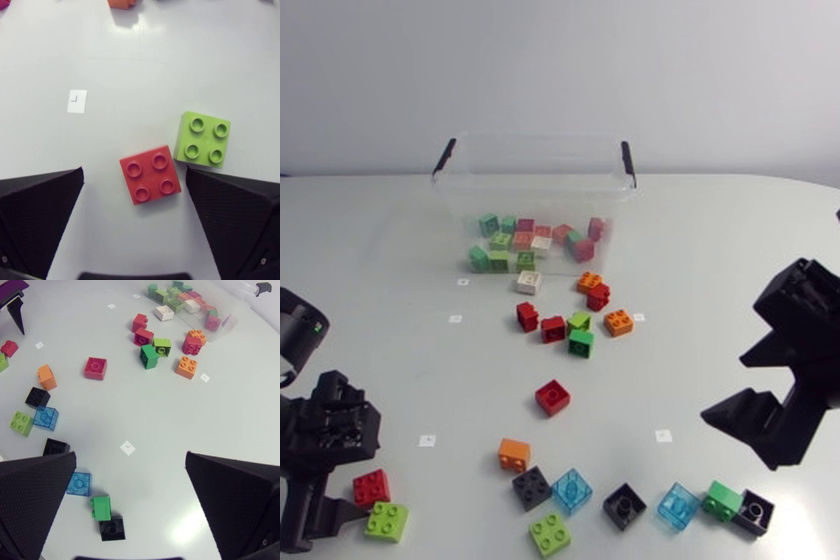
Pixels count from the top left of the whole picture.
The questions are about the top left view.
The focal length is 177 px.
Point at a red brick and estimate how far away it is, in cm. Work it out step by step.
Position in the image: (151, 174)
Endpoints: (126, 183), (175, 168)
Size in pixels = √((175 − 126)² + (183 − 168)²) = 51 px
Real size ≈ 3.1 cm
Depth = focal length × real size / size in pixels = 177 × 3.1 / 51 = 10.8 cm
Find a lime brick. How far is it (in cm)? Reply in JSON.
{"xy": [204, 139], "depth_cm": 10.2}
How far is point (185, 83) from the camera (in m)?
0.126
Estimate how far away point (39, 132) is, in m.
0.134
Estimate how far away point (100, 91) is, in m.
0.131
